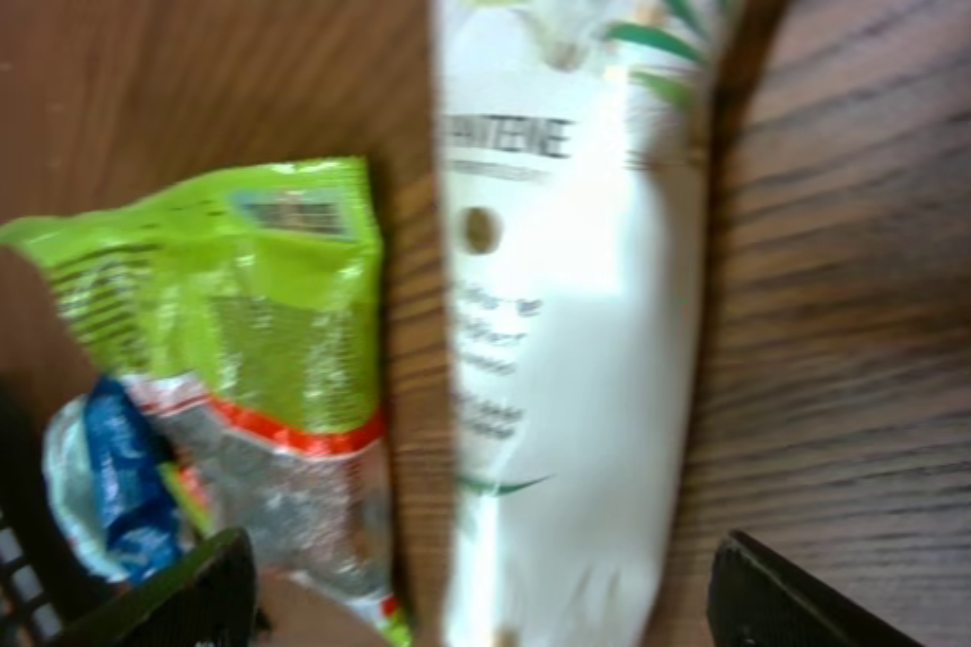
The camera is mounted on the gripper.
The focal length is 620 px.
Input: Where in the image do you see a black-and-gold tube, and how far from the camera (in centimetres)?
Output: not in frame
